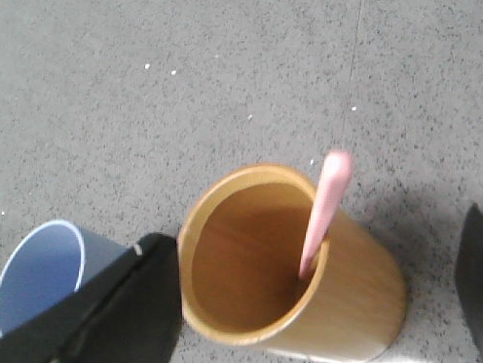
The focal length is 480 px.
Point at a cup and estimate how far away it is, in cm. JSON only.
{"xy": [242, 233], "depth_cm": 26.4}
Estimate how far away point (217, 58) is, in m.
0.49
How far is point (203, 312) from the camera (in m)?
0.22
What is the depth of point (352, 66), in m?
0.41
